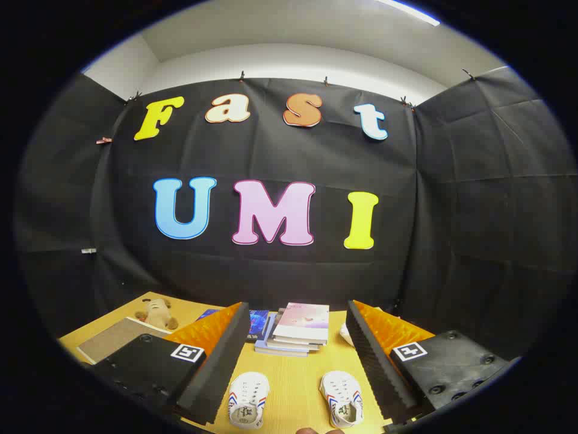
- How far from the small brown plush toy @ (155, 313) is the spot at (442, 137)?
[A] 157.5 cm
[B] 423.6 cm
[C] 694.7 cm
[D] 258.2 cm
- [A]
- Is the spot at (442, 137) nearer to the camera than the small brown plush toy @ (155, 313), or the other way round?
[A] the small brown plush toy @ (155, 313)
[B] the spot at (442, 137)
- [A]
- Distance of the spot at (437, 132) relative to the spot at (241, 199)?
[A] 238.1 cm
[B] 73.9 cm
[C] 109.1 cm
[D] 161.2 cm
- [C]
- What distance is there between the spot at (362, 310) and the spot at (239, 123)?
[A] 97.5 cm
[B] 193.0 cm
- [A]
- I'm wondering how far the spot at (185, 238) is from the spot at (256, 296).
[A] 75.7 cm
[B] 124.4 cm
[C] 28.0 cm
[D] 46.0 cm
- [D]
